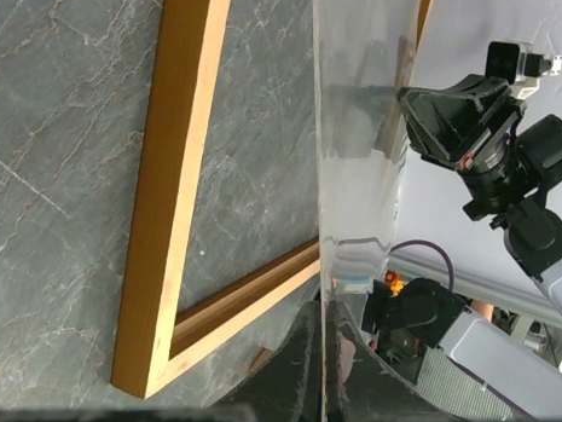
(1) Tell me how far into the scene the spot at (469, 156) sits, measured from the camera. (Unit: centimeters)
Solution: Estimated at 49.2 centimeters.
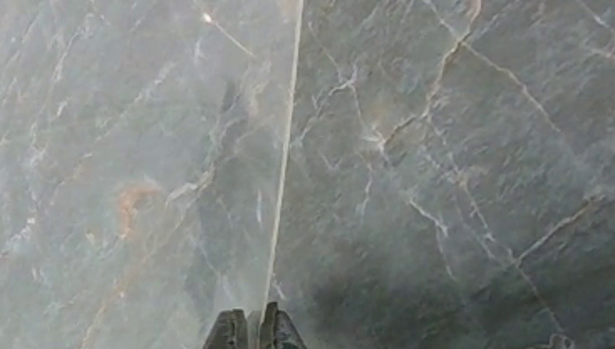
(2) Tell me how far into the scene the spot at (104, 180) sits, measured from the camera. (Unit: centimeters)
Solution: Estimated at 20.6 centimeters.
